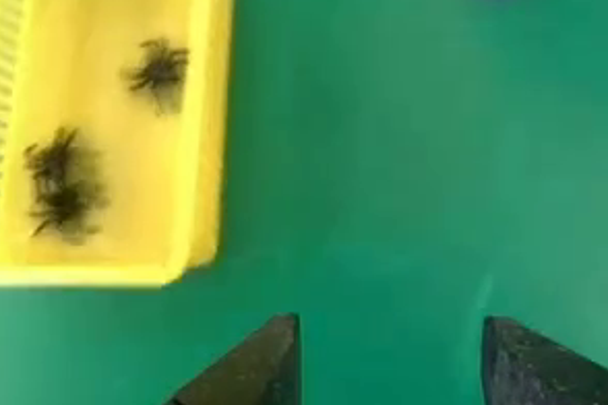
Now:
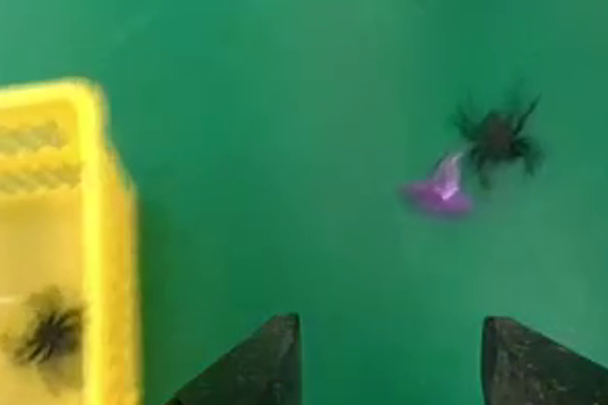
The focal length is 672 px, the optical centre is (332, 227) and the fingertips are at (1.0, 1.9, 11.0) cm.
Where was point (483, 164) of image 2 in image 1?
out of view
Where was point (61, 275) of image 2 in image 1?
[169, 31]
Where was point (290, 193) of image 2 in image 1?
out of view
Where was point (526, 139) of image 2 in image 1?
out of view
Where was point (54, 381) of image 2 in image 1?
[156, 104]
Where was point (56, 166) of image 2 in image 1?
out of view
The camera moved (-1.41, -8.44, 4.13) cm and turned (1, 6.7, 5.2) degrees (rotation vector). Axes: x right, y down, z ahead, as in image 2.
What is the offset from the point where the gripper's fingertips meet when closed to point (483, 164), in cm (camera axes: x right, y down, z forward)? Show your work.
Same point in image 1: out of view, so can't triangulate
Estimated depth ≈ 21.9 cm
Right of the camera = (x - centre x) · depth / focal length = (483 - 332) · 21.9 / 672 = 4.9 cm
Down from the camera = (y - centre y) · depth / focal length = (164 - 227) · 21.9 / 672 = -2.1 cm
Offset = (right, down, depth) - fingertips = (4.9, -2.1, 21.9) - (1.0, 1.9, 11.0) = (3.9, -4.0, 10.9) cm
Between the fingers? no
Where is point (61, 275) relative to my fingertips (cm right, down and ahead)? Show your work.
Same point in image 1: (169, 31)
Lens distortion: small
Corrected for the turn = (169, 31) rotated by (-1, -6.7, -5.2) degrees = (67, 56)
Parallax in y = 56 - 275 = -219 px
Pixels from centre = 56 - 227 = -171 px
Depth = (focal length · move down - pixels from centre · move ahead) / parallax = (672 · (-8.44) - (-171) · 4.13) / (-219) = (-5671.68 - (-706.23)) / (-219) = -4965.45 / (-219) = 22.7 cm
Right of the camera = (x - centre x) · depth / focal length = (61 - 332) · 22.7 / 672 = -9.2 cm
Down from the camera = (y - centre y) · depth / focal length = (275 - 227) · 22.7 / 672 = 1.6 cm
Offset = (right, down, depth) - fingertips = (-9.2, 1.6, 22.7) - (1.0, 1.9, 11.0) = (-10.2, -0.3, 11.7) cm
Between the fingers? no
